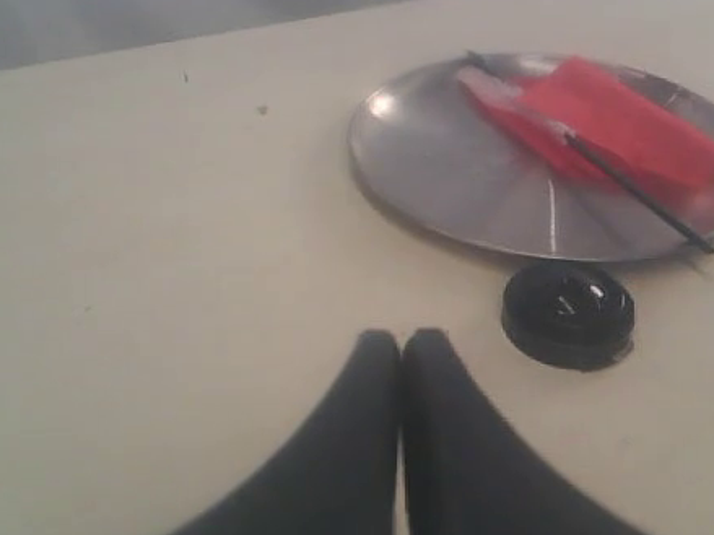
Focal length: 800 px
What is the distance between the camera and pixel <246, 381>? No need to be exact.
37 cm
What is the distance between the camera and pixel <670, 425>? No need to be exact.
35 cm
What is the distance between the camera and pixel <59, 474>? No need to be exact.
34 cm
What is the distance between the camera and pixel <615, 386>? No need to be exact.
36 cm
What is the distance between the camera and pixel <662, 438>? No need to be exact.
34 cm
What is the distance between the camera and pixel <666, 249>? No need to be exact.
43 cm
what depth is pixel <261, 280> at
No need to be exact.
43 cm
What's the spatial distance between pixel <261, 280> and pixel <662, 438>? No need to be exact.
21 cm
